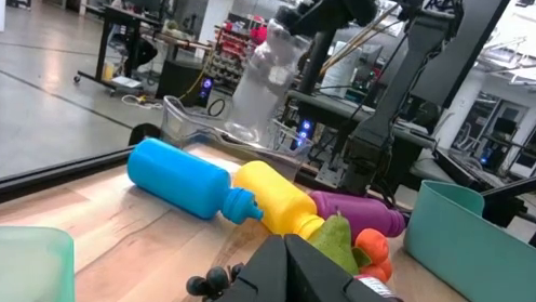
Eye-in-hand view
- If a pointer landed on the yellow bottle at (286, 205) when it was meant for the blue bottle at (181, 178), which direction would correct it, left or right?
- left
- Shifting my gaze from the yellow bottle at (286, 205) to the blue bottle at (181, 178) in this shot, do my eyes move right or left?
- left
